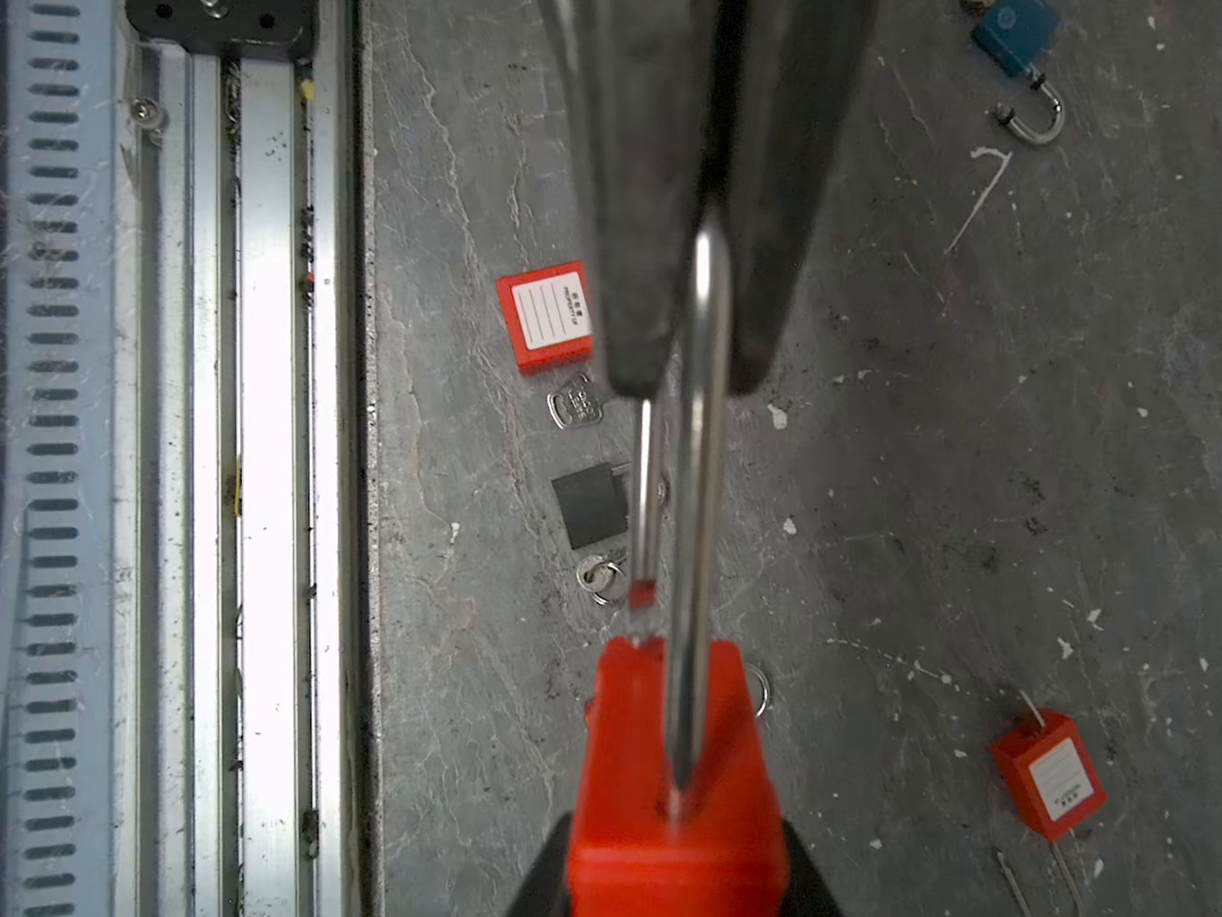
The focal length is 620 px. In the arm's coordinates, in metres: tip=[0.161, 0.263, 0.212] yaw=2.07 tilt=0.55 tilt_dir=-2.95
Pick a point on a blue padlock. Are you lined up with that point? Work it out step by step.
Blue padlock: at (1019, 26)
Spot straight below the gripper: (668, 847)
Gap right in the image ≈ 0.226 m
Gap up in the image ≈ 0.297 m
Image right, in the arm's axes = (cos(yaw), sin(yaw)) = (cos(2.07), sin(2.07)) = (-0.479, 0.878)
Image up, in the arm's axes = (-sin(yaw), cos(yaw)) = (-0.878, -0.479)
Move = gap right × image right + gap up × image up = 0.226 × (-0.479, 0.878) + 0.297 × (-0.878, -0.479) = (-0.369, 0.056) m
New position = tip + move = (0.161, 0.263) + (-0.369, 0.056) = (-0.208, 0.319) m
Distance to move = √((-0.369)² + 0.056²) = 0.373 m
Lined up (within 0.02 m)? 0.373 ≥ 0.02, so no
